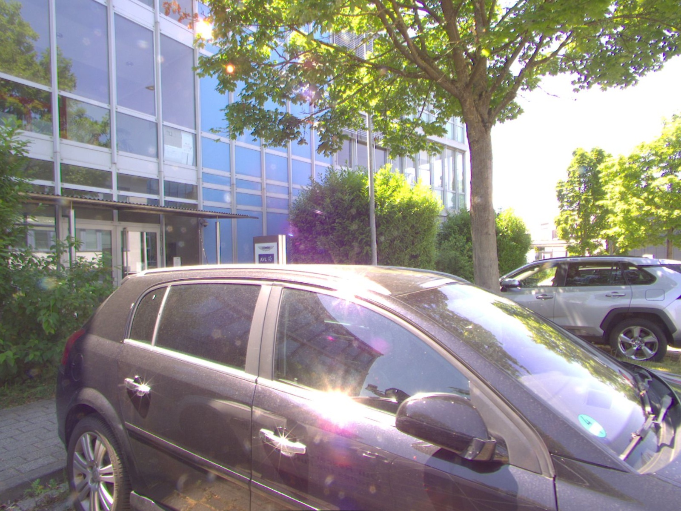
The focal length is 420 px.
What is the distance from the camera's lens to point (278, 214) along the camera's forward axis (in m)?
13.9

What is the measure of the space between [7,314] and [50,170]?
493cm

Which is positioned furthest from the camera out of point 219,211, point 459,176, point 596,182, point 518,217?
point 596,182

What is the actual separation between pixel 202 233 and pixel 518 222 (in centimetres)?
1312

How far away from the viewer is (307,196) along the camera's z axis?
1214cm

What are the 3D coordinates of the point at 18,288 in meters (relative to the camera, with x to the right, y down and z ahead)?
(-4.13, 0.40, 5.14)

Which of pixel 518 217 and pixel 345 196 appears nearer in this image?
pixel 345 196

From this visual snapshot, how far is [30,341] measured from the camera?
475cm

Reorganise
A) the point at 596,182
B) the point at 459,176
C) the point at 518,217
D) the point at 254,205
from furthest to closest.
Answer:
the point at 596,182 > the point at 459,176 > the point at 518,217 > the point at 254,205

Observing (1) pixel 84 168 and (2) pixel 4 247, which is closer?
(2) pixel 4 247

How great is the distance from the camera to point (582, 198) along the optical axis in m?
25.6

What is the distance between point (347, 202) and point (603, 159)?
21.9m

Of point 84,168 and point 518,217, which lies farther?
point 518,217

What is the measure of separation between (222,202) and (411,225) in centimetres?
547

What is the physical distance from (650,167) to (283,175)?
18.0 m

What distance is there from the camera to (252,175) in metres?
13.0

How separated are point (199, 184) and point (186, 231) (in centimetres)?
137

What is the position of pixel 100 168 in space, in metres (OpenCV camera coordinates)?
(-5.35, -1.86, 9.08)

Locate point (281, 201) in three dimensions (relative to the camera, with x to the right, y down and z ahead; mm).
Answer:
(-2004, -1734, 13936)

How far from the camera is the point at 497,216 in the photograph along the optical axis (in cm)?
526

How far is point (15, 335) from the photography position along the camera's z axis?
15.5 ft

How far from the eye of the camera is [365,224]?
35.9 ft

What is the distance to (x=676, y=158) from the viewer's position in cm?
2071
